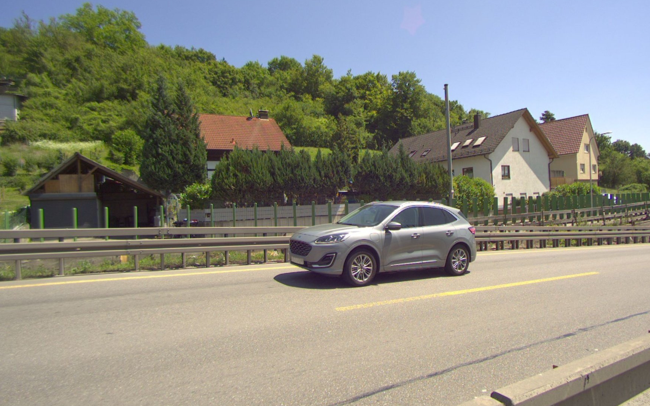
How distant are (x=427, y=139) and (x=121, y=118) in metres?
36.7

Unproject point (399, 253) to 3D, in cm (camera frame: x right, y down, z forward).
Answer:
(152, 98, 744)

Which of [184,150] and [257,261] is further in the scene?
[184,150]

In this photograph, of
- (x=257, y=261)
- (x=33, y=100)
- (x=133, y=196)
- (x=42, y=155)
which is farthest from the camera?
(x=33, y=100)

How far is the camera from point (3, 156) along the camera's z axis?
29.5m

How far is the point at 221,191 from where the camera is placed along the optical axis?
18565 millimetres

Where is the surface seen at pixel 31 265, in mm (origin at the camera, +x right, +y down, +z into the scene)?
(-6746, 1382, 8649)

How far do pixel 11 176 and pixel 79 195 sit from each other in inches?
540

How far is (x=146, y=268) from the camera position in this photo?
817cm

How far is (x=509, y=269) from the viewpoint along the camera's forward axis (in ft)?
29.2

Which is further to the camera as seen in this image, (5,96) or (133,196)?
(5,96)

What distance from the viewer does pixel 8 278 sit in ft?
22.9

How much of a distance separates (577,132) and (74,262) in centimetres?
5724

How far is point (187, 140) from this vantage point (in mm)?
21961

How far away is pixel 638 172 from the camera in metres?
72.8

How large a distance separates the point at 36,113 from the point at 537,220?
164 ft

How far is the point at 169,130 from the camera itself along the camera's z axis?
2152 centimetres

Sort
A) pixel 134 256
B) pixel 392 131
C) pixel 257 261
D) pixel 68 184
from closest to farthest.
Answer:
pixel 134 256 < pixel 257 261 < pixel 68 184 < pixel 392 131

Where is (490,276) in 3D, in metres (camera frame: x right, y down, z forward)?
(3.60, 1.54, 7.90)

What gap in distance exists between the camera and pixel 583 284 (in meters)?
7.21

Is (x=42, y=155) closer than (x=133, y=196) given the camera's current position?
No

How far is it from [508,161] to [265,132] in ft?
79.7

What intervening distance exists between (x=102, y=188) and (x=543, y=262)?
27.5m
